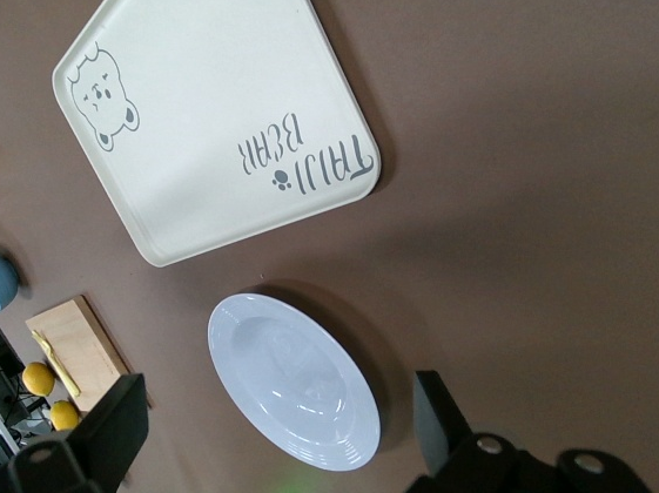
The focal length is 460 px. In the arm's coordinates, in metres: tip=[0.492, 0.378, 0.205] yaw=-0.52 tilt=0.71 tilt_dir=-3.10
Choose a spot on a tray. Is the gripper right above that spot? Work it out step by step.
Tray: at (206, 99)
Going straight down, the gripper lands at: (467, 188)
Error right in the picture ≈ -0.245 m
Error up in the picture ≈ 0.031 m
Picture right, in the arm's axes = (cos(yaw), sin(yaw)) = (cos(-0.52), sin(-0.52)) = (0.868, -0.497)
Picture up, in the arm's axes = (-sin(yaw), cos(yaw)) = (0.497, 0.868)
Move = error right * picture right + error up * picture up = -0.245 * (0.868, -0.497) + 0.031 * (0.497, 0.868) = (-0.197, 0.149) m
Target = tip + move = (0.492, 0.378) + (-0.197, 0.149) = (0.295, 0.527) m
Length of the move = sqrt((-0.197)^2 + 0.149^2) = 0.247 m
Lined up (within 0.02 m)? 0.247 >= 0.02, so no
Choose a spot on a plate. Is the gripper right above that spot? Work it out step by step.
Plate: at (289, 376)
Going straight down, the gripper lands at: (467, 188)
Error right in the picture ≈ -0.155 m
Error up in the picture ≈ -0.261 m
Picture right, in the arm's axes = (cos(yaw), sin(yaw)) = (cos(-0.52), sin(-0.52)) = (0.868, -0.497)
Picture up, in the arm's axes = (-sin(yaw), cos(yaw)) = (0.497, 0.868)
Move = error right * picture right + error up * picture up = -0.155 * (0.868, -0.497) + (-0.261) * (0.497, 0.868) = (-0.264, -0.150) m
Target = tip + move = (0.492, 0.378) + (-0.264, -0.150) = (0.228, 0.228) m
Length of the move = sqrt((-0.264)^2 + (-0.150)^2) = 0.304 m
Lined up (within 0.02 m)? 0.304 >= 0.02, so no
